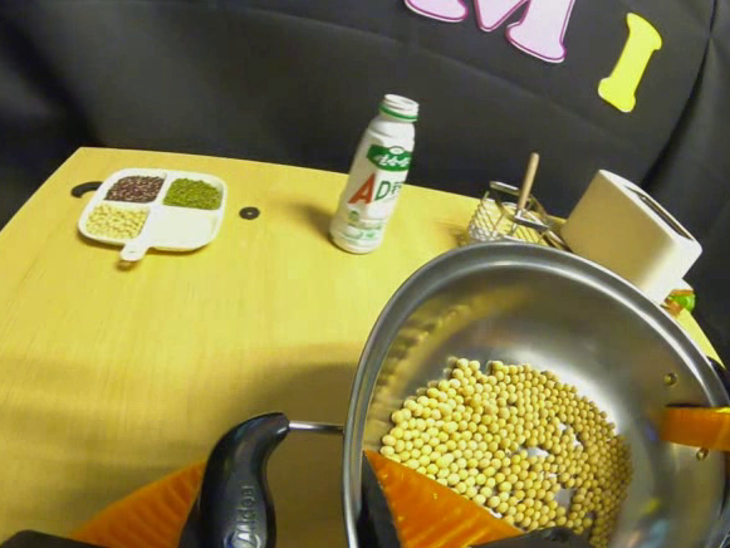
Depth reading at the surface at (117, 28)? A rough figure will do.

39 centimetres

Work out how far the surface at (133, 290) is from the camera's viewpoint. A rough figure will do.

33 centimetres

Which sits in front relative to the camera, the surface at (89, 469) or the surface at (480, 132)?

the surface at (89, 469)

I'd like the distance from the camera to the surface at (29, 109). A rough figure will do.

41 centimetres

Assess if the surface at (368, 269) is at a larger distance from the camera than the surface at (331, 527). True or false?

true

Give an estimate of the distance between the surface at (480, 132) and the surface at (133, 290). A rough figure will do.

67 centimetres

